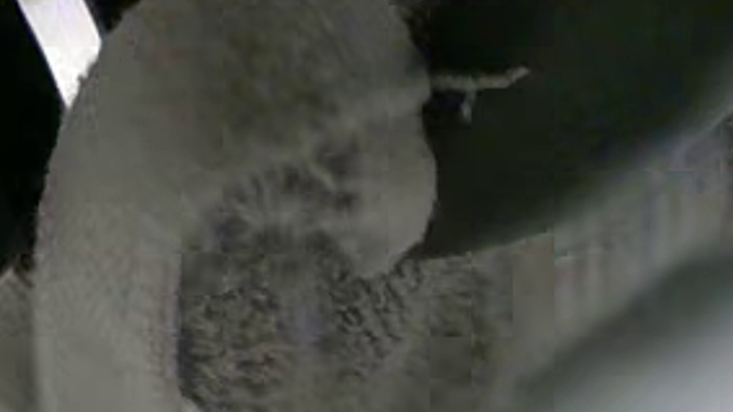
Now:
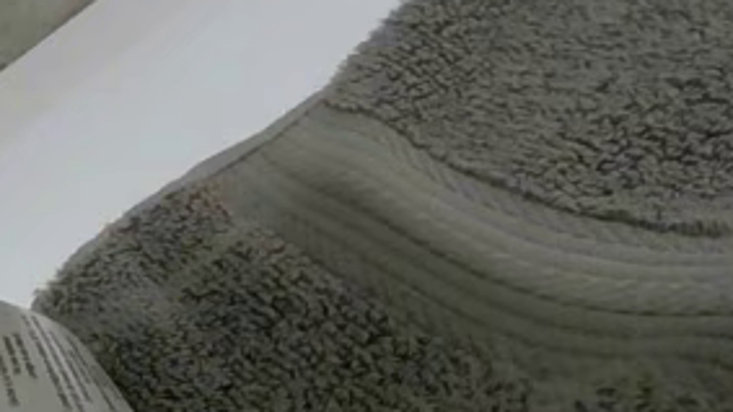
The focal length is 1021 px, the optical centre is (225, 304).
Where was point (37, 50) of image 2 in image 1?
out of view
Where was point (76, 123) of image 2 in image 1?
out of view
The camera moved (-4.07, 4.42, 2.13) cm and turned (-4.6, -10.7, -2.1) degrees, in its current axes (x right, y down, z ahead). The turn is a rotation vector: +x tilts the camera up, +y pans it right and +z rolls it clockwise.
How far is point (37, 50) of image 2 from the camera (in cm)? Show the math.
Match in image 1: out of view, so can't triangulate
Estimated depth ≈ 60.0 cm
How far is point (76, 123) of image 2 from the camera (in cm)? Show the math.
Match in image 1: out of view, so can't triangulate
Estimated depth ≈ 43.3 cm
